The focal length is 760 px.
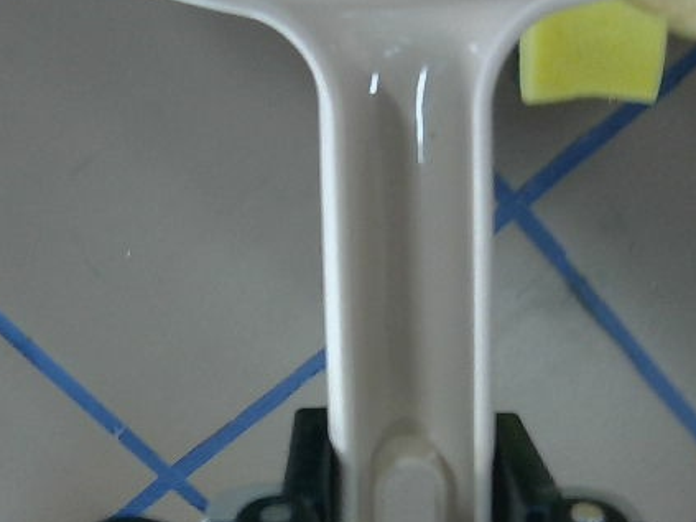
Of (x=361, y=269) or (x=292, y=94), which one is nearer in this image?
(x=361, y=269)

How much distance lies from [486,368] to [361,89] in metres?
0.056

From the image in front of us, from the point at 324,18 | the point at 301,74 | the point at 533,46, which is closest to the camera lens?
the point at 324,18

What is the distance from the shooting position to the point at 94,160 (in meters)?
0.369

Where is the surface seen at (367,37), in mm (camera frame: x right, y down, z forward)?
(4, -41, 140)

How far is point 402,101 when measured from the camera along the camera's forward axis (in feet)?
0.465

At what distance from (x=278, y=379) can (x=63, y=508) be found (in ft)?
0.454

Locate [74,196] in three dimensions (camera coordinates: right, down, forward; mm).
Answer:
(-132, -31, 371)

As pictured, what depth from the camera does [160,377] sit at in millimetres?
389

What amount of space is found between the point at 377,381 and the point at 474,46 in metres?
0.064

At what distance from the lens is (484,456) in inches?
5.49

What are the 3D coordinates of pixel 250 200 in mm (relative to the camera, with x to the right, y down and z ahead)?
(-48, -30, 376)

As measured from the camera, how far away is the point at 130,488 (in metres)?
0.402

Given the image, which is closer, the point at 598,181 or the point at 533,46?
the point at 533,46

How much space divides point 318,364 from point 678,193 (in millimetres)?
200

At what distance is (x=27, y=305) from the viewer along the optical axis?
1.250 ft

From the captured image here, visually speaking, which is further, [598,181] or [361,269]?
[598,181]

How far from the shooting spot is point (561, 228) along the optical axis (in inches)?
15.02

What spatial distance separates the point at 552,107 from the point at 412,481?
0.848 ft

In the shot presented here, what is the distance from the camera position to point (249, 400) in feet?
1.289

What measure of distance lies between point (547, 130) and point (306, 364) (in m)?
0.166

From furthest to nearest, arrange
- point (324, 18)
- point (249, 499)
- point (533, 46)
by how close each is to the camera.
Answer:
point (533, 46) > point (324, 18) > point (249, 499)

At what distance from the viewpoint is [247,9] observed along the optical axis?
0.139 meters
